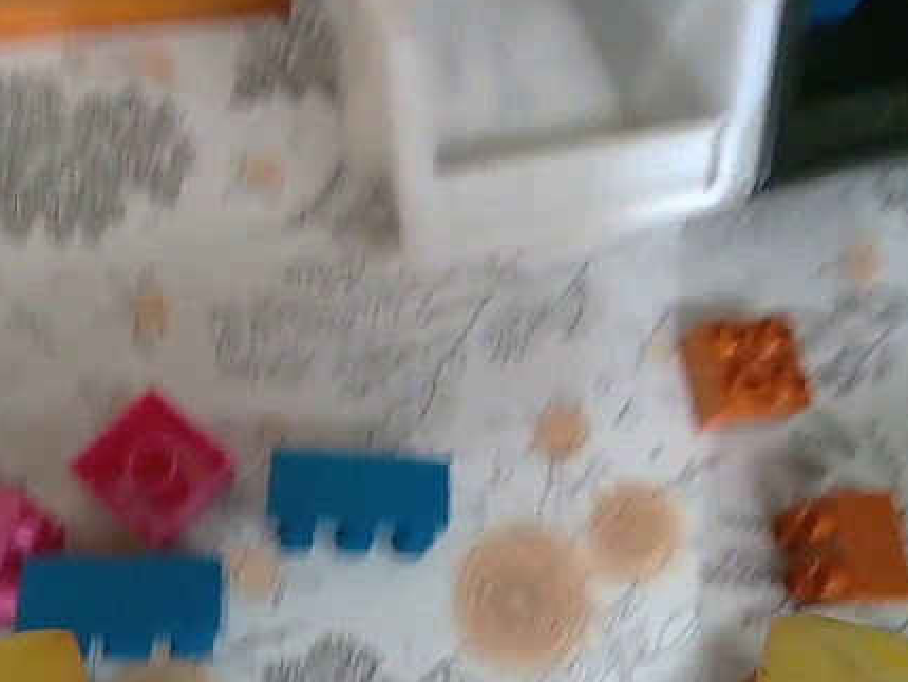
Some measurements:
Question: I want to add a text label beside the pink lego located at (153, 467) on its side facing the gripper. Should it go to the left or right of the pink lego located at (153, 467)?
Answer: right

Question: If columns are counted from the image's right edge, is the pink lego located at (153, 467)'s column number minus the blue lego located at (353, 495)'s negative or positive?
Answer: positive

